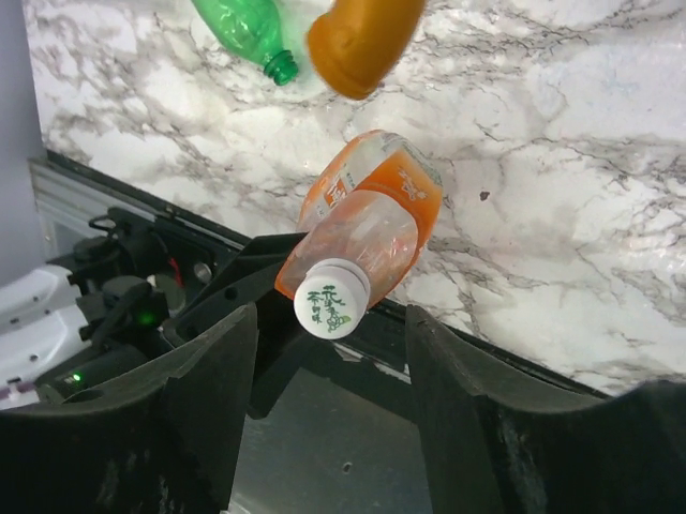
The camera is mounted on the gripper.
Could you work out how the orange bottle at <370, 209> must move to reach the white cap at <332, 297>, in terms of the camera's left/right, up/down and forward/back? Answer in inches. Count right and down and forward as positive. (-0.7, 1.6, -1.4)
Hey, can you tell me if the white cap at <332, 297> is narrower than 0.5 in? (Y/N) N.
